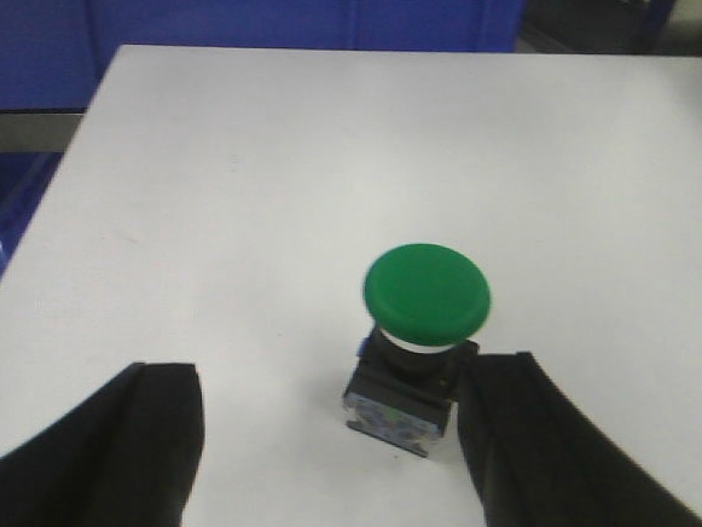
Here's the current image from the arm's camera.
What's the depth of the point at [691, 114] in this frame? In centimetres, please. Answer in a sentence.
Answer: It's roughly 40.5 centimeters from the lens.
Now determine: the green button seen at [428, 296] or the white bench seen at [257, 161], which is farther from the camera? Answer in a sentence.
Answer: The white bench, it's more distant.
Can you see whether the point at [169, 92] or the point at [115, 450] is farther from the camera? Tell me briefly.
Answer: The point at [169, 92].
The point at [343, 488] nearer to the lens than the point at [139, 299]? True or false?
Answer: true
Looking at this photo, what's the depth of the point at [441, 44]? In centimetres, please. Answer in a sentence.
Answer: I'd say 45.9 centimeters.
